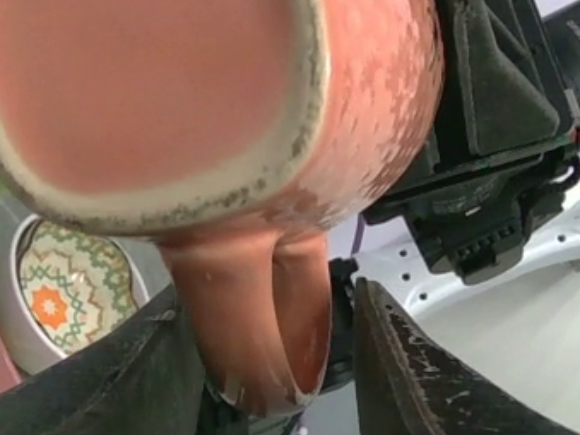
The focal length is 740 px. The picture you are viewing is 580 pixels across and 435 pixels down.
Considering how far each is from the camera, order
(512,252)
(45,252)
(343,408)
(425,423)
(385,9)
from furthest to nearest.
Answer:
(343,408), (45,252), (512,252), (385,9), (425,423)

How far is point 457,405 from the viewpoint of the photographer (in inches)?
3.26

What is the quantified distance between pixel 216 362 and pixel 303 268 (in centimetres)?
3.2

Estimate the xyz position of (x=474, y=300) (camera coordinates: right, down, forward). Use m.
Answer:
(0.312, 0.139, 1.240)

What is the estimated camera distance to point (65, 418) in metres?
0.08

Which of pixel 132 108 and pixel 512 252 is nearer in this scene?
pixel 132 108

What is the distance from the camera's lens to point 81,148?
0.280ft

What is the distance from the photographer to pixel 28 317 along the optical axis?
403 millimetres

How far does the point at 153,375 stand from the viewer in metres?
0.10

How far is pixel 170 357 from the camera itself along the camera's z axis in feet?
0.35

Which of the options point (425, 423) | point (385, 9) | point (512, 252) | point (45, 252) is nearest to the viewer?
point (425, 423)

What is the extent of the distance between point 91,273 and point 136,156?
0.43 m

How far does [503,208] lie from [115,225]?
0.27 metres

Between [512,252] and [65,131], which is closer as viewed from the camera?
[65,131]

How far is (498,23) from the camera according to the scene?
0.18 meters

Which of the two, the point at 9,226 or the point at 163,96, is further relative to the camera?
the point at 9,226

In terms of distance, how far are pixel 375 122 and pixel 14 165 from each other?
0.150ft

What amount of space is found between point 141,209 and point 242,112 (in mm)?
16

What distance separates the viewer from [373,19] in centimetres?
9.2

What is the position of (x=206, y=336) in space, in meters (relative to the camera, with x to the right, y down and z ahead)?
(-0.012, 0.017, 0.108)

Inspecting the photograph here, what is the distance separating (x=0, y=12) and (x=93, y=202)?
0.93 inches

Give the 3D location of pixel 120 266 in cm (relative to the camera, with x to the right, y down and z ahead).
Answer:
(-11.3, 3.2, 49.9)

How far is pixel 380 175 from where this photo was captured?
0.12 meters
